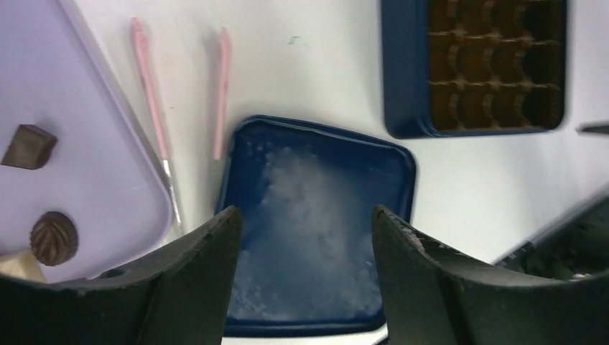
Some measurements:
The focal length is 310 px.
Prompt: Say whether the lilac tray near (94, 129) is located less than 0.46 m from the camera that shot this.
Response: Yes

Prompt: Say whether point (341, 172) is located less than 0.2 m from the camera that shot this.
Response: No

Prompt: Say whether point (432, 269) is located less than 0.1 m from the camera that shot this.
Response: Yes

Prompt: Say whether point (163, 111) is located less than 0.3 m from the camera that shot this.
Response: Yes

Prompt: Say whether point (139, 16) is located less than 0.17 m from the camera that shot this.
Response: No

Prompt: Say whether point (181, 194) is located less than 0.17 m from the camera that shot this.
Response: No

